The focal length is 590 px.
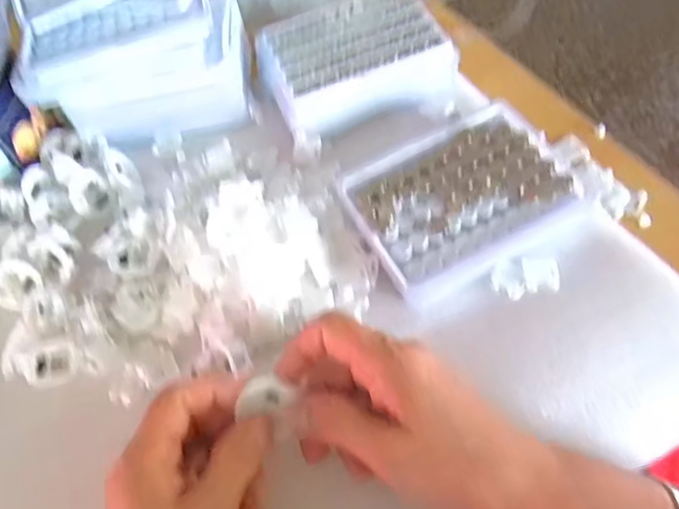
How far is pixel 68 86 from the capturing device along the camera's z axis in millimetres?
402

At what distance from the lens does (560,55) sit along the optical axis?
1.438 meters

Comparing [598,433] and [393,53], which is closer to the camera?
[598,433]

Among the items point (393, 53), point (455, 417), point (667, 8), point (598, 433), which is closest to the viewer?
point (455, 417)

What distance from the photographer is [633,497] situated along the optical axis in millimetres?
266

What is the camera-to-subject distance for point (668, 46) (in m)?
1.474

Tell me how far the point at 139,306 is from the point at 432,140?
0.216 metres

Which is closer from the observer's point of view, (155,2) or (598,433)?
(598,433)

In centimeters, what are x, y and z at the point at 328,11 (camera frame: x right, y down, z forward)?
(-0.9, -18.9, 45.3)

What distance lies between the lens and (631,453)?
32.5 centimetres

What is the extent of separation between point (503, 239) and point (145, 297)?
223 millimetres

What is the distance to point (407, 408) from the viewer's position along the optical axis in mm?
262

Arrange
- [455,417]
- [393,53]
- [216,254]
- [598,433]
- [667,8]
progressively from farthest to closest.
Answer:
[667,8] → [393,53] → [216,254] → [598,433] → [455,417]

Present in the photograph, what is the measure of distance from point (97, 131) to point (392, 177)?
8.88 inches

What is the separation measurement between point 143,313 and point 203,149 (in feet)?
0.451

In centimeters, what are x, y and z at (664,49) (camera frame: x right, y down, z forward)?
(80.8, -50.9, 147.4)

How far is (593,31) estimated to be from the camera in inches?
59.09

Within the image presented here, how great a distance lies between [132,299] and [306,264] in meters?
0.111

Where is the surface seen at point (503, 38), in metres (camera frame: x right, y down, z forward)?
(0.416, -0.550, 1.495)

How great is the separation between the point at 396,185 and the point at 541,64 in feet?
4.089

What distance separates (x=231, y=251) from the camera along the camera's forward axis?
0.359 m

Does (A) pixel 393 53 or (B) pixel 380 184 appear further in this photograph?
(A) pixel 393 53

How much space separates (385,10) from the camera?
0.441 m
